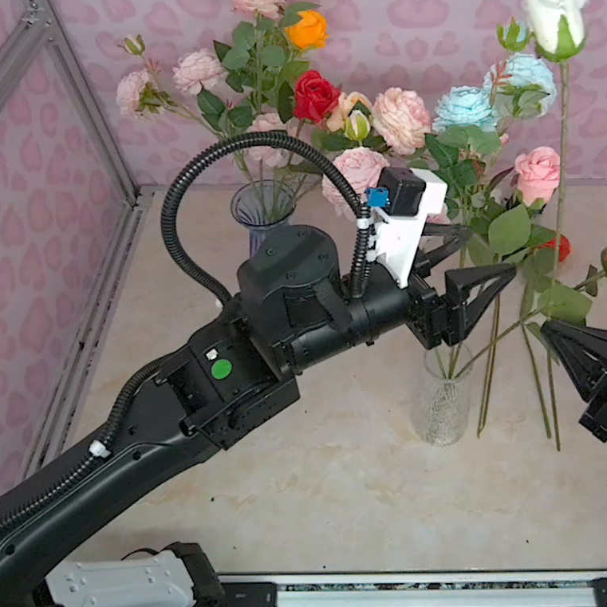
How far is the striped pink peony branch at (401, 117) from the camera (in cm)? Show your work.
Physical span ≈ 7.5 cm
Edges: (378, 94), (424, 140)
Span in the image = √((424 − 378)² + (140 − 94)²) = 65 px
Focal length ≈ 600 px
Distance = focal length × physical span ÷ span in the image = 600 × 7.5 ÷ 65 = 69.2 cm
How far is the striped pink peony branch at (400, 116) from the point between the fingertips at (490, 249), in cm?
21.3
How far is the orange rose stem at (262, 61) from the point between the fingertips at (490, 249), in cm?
49.0
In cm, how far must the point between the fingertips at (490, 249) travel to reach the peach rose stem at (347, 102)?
27.8
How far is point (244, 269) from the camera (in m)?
0.41
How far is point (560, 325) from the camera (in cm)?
56.1
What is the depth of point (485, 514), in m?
0.83
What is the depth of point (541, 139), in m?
1.19
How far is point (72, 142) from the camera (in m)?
1.08
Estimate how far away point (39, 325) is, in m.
0.98
